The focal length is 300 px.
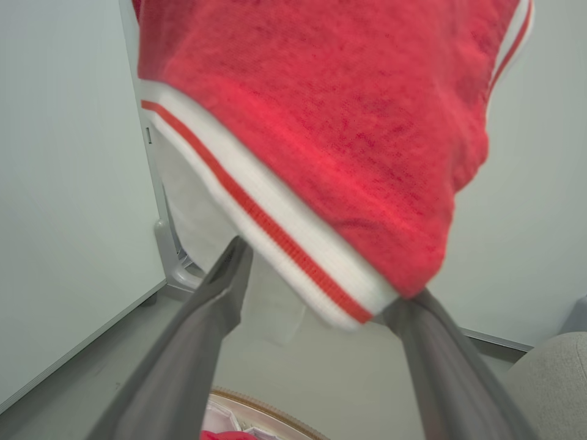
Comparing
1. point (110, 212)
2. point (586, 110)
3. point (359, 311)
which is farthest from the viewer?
point (110, 212)

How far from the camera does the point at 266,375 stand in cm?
63.7

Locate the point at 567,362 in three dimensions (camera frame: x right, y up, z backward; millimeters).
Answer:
(310, -161, -317)

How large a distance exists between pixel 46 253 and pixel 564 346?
76.9 centimetres

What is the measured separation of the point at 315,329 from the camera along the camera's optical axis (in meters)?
0.747

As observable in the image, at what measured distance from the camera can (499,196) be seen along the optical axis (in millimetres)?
531

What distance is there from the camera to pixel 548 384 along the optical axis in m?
0.315

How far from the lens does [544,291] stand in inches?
22.12

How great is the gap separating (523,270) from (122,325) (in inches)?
35.91

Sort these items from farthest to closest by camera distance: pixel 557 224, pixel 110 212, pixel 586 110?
pixel 110 212 > pixel 557 224 > pixel 586 110

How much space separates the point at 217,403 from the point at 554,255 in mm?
642

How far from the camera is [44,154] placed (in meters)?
0.473

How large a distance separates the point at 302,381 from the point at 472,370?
0.644 meters

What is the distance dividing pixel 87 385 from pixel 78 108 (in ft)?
1.790

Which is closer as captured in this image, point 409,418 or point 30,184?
point 30,184

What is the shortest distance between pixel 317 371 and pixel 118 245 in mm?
503

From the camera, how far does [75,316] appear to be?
57.7 centimetres

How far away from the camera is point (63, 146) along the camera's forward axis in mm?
496

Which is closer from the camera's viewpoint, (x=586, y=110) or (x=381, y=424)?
(x=586, y=110)

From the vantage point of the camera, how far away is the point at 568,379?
0.983 ft

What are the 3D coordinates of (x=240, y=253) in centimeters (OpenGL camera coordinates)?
(-1.7, -1.1, -9.6)

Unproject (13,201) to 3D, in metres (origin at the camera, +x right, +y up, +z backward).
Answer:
(-0.423, 0.027, -0.447)

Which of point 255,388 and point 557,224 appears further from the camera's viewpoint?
point 255,388
